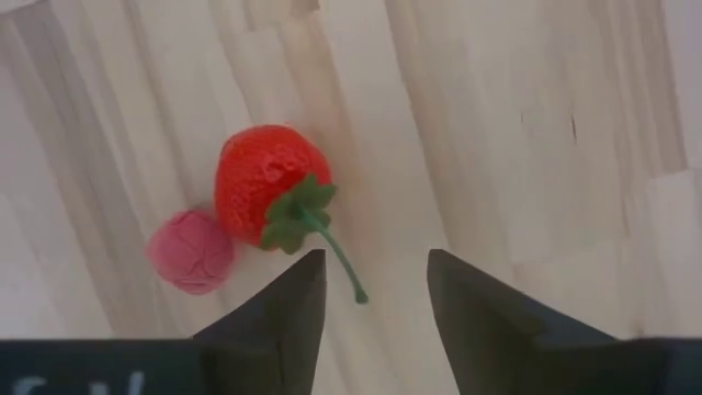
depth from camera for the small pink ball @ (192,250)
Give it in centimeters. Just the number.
12.6

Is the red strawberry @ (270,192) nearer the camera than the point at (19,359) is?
No.

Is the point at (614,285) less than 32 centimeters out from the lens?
Yes.

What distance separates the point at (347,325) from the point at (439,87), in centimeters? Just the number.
10.0

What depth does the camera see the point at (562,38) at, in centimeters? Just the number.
12.5

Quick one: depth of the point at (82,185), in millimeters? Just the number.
137

